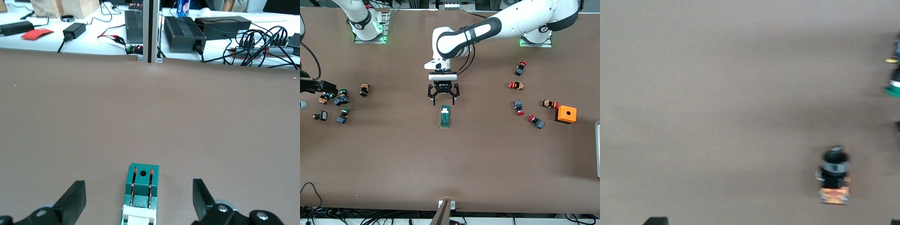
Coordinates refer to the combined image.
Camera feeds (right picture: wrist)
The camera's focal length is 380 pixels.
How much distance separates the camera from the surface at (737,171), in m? 0.552 m
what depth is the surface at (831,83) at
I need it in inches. 18.9 in
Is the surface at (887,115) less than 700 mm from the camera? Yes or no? yes
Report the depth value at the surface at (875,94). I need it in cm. 47.1 cm
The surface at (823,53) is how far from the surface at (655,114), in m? 0.245 m
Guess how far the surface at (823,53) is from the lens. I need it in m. 0.469 m
